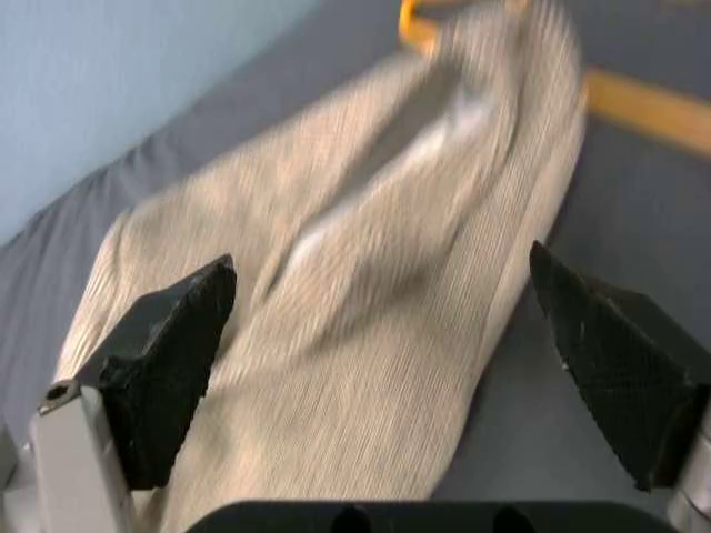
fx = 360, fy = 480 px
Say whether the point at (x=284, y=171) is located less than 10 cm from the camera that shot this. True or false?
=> false
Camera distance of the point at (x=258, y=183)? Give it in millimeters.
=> Relative to the camera, the point at (x=258, y=183) sits at a depth of 290 mm.
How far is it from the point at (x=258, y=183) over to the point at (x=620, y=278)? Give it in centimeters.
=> Measured in 3D, the distance from the point at (x=258, y=183) to the point at (x=620, y=278) is 25.0 cm.
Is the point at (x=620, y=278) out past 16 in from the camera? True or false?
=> false
